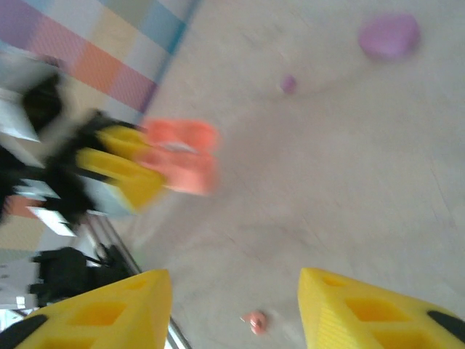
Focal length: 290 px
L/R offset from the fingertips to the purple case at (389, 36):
right by 6.4 inches
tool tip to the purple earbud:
13.6 inches
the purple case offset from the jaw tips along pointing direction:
10.2 inches
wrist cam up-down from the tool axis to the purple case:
up by 2.8 inches
